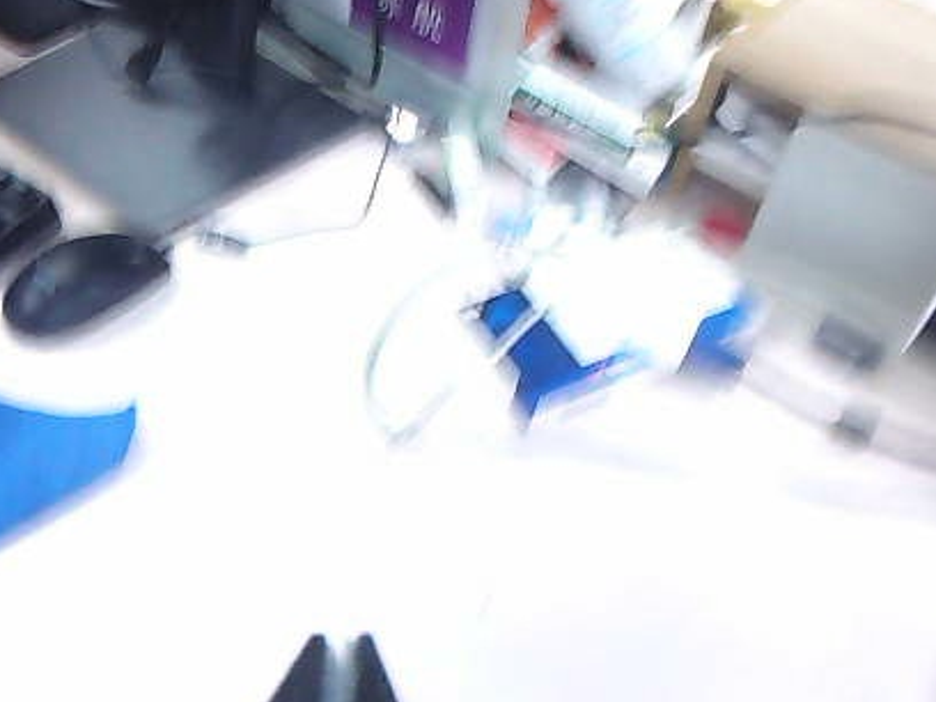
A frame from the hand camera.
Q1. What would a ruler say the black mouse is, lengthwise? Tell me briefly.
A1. Approximately 97 mm.

